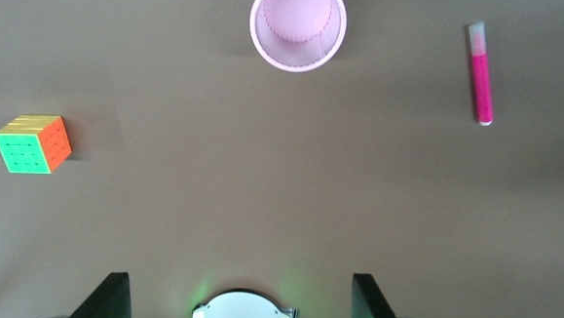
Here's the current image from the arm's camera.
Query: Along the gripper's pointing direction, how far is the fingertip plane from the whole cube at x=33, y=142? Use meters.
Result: Roughly 0.326 m ahead of the tips.
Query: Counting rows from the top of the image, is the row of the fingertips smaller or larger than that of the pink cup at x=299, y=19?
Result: The row number is larger for the fingertips.
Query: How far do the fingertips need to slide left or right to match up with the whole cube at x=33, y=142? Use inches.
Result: Roughly 11.4 in to the left for the whole cube at x=33, y=142.
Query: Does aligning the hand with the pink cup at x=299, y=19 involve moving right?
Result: Yes
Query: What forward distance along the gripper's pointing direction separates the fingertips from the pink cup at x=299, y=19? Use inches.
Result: The pink cup at x=299, y=19 is 11.5 in ahead.
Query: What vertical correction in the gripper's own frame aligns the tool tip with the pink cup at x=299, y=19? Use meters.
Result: The up/down offset of the pink cup at x=299, y=19 from the tool axis, in the end effector's frame, is 0.195 m up.
